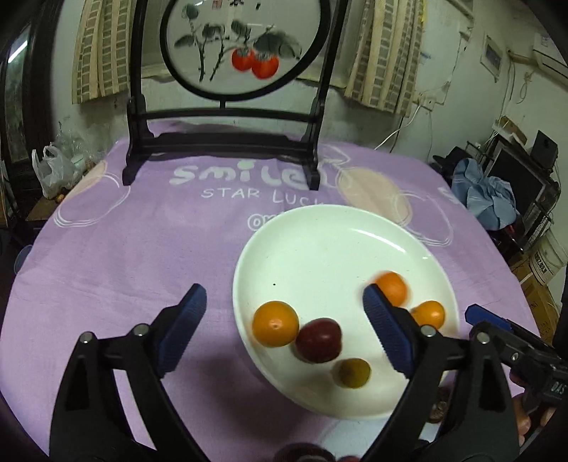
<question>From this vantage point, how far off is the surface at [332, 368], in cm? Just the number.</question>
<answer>15.6</answer>
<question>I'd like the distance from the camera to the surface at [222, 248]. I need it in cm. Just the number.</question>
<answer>24.1</answer>
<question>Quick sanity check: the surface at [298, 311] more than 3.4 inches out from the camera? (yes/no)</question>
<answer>yes</answer>
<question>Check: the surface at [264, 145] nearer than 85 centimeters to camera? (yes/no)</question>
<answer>yes</answer>
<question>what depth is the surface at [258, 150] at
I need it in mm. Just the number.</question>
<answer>383</answer>
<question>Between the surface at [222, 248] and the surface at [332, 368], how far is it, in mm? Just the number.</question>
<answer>171</answer>
